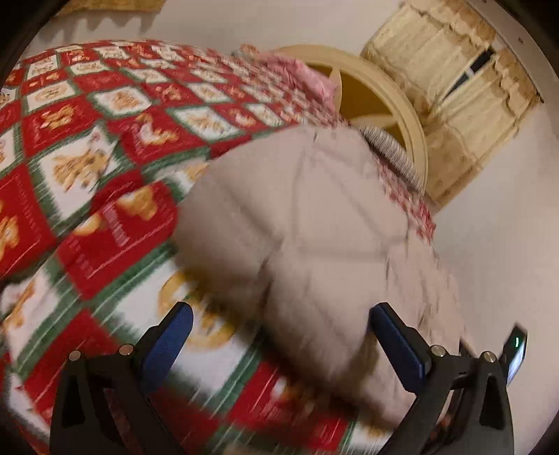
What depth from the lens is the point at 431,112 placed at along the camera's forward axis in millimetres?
1101

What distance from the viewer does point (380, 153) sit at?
114.6 centimetres

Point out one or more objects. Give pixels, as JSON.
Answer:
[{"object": "green light", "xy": [516, 346]}, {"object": "bedspread", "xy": [87, 146]}, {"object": "quilted beige coat", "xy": [297, 223]}]

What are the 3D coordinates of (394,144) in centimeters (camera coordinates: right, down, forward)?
(74.8, -61.9, 115.5)

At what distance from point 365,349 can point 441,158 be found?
1.846 m

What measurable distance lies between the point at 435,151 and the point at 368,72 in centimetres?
80.7

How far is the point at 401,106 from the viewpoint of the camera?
1.178m

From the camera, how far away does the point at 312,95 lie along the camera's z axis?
1.047 m

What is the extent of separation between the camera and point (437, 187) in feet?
4.507

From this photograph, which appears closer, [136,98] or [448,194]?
[136,98]

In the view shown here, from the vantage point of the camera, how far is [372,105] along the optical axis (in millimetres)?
1266

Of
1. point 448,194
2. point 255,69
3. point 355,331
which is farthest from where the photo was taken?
point 448,194

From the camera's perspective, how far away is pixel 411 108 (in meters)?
1.151

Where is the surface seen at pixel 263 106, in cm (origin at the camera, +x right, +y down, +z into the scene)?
(-4.7, -36.4, 50.3)

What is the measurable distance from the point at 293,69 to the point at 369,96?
2.111 ft

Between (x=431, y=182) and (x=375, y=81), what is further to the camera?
(x=431, y=182)

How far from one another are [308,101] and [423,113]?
96.1 centimetres

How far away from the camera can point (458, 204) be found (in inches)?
54.90
